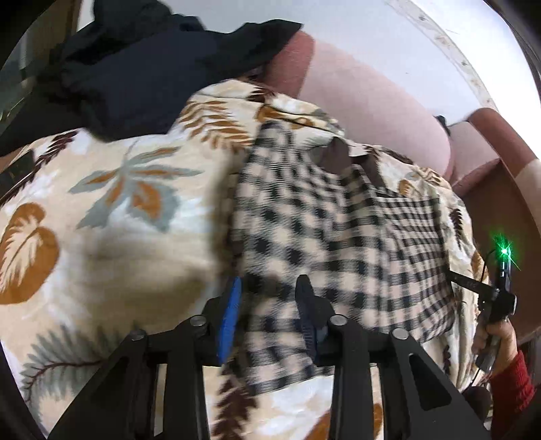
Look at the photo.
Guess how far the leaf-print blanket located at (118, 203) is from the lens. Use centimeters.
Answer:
17.4 cm.
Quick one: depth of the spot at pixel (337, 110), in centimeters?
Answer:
47.7 cm.
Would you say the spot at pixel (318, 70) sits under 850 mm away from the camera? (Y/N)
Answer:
Y.
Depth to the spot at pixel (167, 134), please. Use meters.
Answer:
0.262 m.
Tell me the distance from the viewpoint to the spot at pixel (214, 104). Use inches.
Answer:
12.9 in.
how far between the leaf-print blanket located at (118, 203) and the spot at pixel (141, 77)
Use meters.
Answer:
0.194 m.
